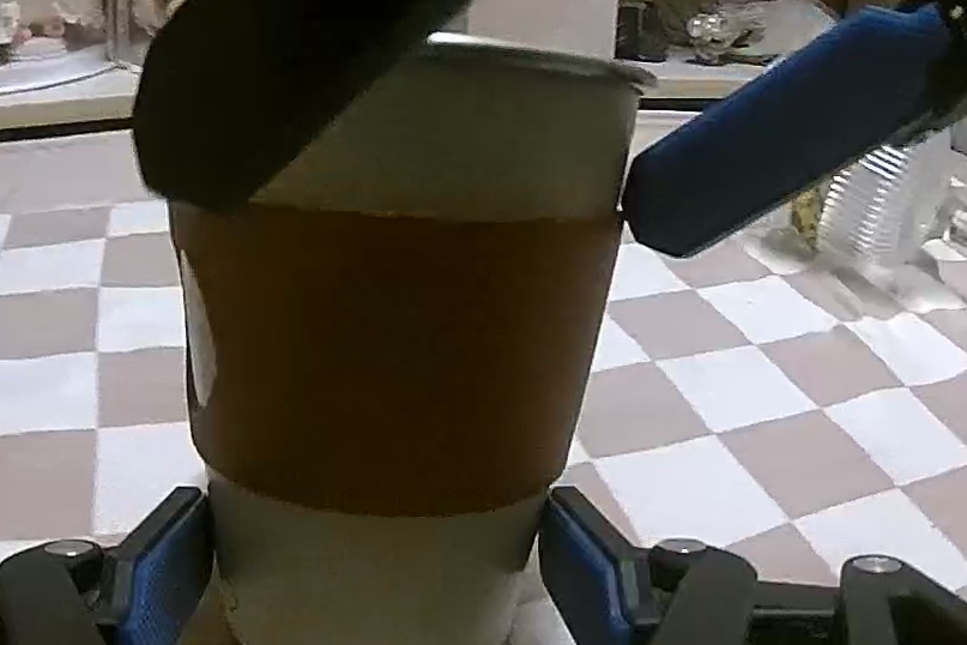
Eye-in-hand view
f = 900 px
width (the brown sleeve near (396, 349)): 0.058m
